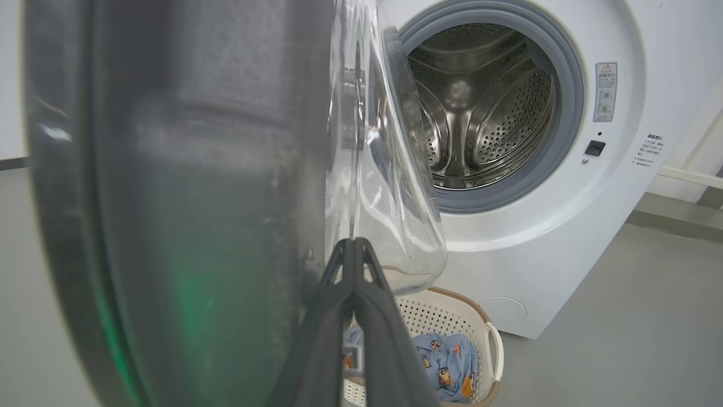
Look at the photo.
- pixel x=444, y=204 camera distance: 504 millimeters
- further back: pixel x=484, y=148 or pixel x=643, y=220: pixel x=643, y=220
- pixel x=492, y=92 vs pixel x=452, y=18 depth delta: 321 millimeters
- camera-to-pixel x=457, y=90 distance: 708 millimeters
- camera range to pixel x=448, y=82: 707 millimeters
